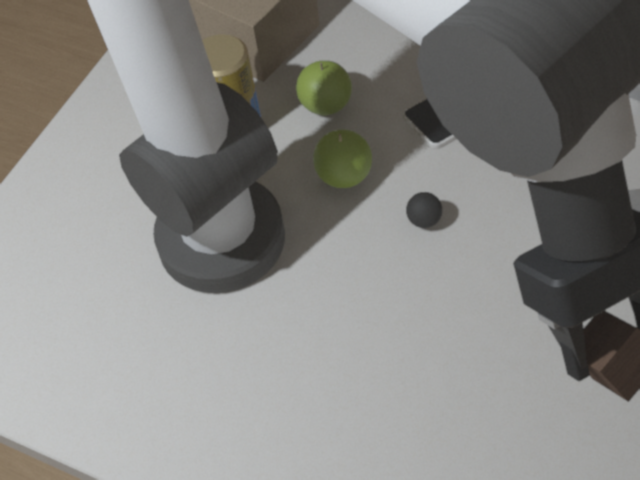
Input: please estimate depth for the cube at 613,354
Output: The cube at 613,354 is at a depth of 73.0 cm.
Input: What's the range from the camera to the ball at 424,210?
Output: The ball at 424,210 is at a depth of 116.4 cm.
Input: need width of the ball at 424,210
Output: Measured across, the ball at 424,210 comes to 3.9 cm.
